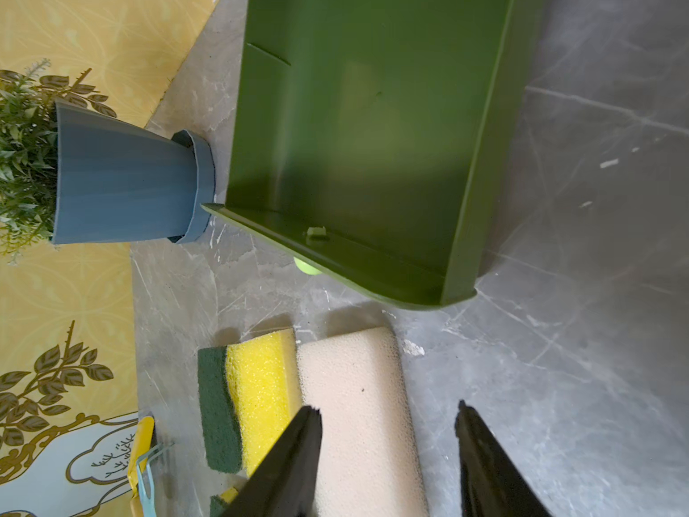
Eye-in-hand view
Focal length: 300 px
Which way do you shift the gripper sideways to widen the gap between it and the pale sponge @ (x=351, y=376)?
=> right
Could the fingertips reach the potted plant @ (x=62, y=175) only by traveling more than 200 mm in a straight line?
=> yes
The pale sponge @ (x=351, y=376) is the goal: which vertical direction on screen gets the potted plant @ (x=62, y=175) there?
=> down
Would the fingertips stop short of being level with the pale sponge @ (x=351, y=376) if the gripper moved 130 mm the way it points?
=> no
